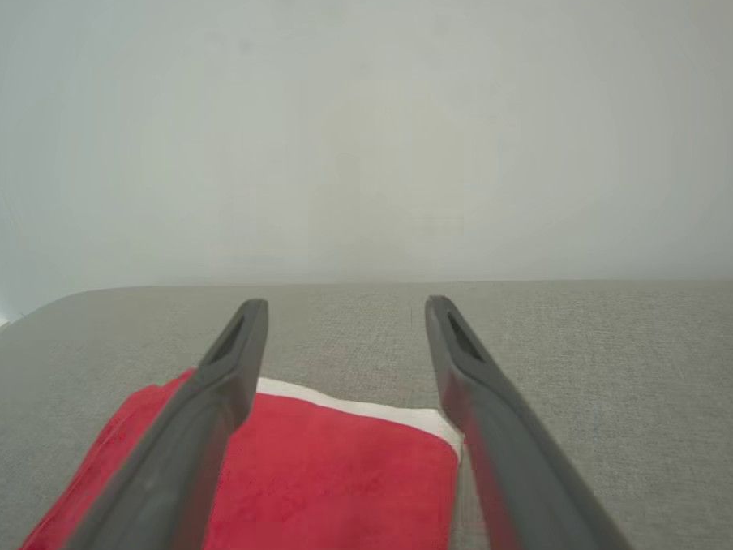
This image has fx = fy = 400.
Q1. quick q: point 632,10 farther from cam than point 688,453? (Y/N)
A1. Y.

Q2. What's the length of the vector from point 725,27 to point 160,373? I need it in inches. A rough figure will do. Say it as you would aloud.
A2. Twenty-three inches.

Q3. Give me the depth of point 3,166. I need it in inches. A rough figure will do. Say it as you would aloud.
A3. Twenty-eight inches.

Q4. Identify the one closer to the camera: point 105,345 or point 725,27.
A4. Point 725,27.

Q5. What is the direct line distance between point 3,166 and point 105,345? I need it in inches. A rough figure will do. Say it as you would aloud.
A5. Twenty-two inches.

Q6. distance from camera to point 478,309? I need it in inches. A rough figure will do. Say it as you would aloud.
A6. Thirteen inches.

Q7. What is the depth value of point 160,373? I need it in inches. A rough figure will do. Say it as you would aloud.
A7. Fourteen inches.

